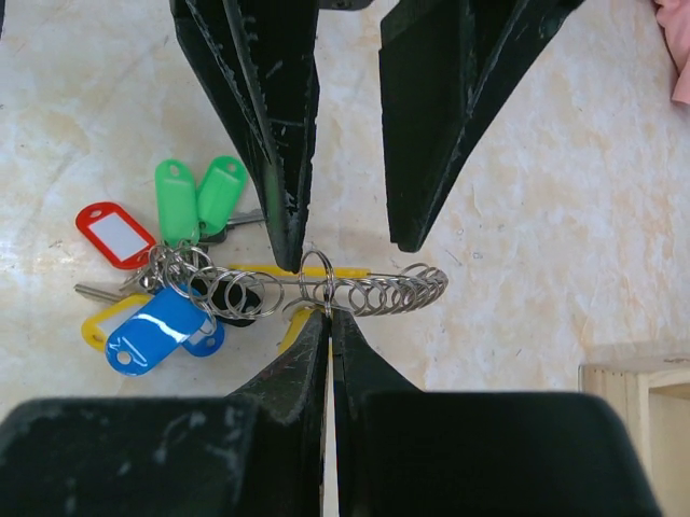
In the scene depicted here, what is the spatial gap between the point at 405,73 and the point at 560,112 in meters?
0.346

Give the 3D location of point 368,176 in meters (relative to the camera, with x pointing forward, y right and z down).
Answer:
(0.290, 0.016, -0.059)

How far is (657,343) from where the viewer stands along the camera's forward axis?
45.9 centimetres

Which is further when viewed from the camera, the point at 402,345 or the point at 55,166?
the point at 402,345

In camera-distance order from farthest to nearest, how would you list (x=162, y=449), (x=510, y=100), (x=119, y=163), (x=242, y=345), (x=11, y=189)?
(x=510, y=100)
(x=242, y=345)
(x=119, y=163)
(x=11, y=189)
(x=162, y=449)

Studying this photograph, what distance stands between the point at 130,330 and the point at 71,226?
0.234ft

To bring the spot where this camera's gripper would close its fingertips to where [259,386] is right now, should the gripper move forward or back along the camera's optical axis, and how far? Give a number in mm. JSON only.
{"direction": "back", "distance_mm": 67}

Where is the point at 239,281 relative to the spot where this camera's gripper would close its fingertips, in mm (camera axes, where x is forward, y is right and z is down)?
(21, -39, -12)

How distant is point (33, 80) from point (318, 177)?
0.505 ft

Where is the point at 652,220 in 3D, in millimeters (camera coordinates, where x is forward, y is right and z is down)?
(475, 350, -48)

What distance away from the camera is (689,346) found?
1.620 feet

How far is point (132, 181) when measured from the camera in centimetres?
21.9

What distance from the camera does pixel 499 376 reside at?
1.107 ft

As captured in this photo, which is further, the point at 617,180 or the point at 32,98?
the point at 617,180

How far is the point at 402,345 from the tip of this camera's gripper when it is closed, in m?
0.156

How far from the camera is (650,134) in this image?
487 mm

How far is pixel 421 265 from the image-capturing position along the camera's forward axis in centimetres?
29.0

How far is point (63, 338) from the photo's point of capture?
7.83 inches

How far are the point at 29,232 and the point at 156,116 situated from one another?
8.5 centimetres

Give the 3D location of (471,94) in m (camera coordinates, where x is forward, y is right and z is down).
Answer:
(0.103, 0.031, -0.041)

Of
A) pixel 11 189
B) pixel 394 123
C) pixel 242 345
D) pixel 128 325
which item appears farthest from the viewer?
pixel 242 345

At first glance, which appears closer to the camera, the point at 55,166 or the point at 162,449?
the point at 162,449

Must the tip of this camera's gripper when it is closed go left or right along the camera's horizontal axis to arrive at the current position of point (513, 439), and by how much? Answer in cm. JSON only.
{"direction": "right", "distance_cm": 1.7}

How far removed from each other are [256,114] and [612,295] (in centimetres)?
44.8

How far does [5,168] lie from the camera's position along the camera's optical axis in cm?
19.3

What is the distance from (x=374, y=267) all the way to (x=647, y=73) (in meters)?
0.455

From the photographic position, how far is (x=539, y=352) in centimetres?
36.3
